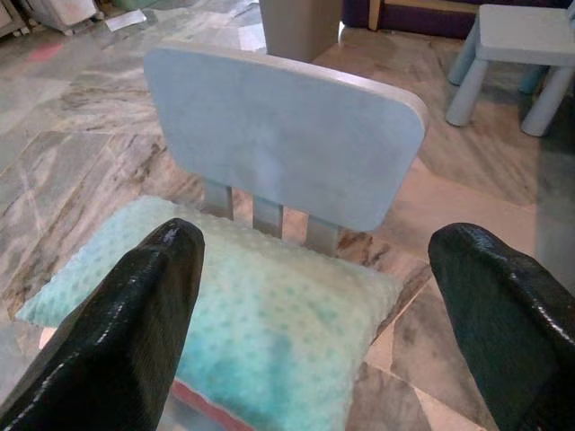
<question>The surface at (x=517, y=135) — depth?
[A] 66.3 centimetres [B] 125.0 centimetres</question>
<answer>B</answer>
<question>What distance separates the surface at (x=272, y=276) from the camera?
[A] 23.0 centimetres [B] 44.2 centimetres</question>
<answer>B</answer>
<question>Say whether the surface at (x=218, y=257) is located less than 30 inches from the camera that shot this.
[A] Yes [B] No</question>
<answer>A</answer>
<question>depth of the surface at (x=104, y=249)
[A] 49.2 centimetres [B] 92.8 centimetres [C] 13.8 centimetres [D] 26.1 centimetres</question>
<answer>A</answer>
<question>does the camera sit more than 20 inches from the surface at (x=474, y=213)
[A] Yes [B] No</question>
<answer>A</answer>
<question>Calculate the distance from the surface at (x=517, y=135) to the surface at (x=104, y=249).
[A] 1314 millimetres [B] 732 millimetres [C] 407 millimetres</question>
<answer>A</answer>
